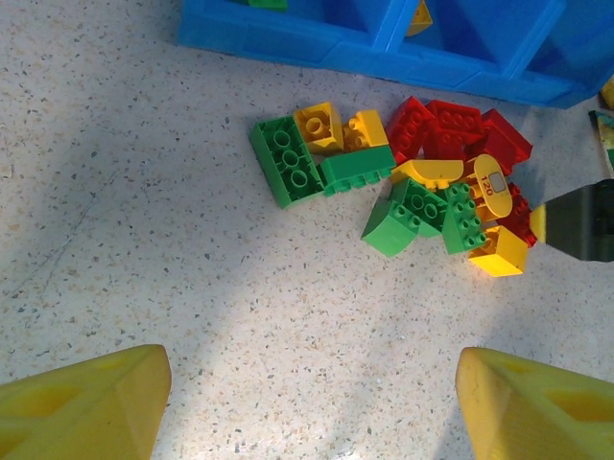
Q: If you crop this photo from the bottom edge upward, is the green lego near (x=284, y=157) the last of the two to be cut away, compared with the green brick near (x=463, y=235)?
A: Yes.
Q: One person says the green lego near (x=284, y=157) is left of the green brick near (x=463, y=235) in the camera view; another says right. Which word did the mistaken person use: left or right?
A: Right.
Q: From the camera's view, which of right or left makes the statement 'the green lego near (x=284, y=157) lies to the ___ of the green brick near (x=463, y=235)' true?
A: Left.
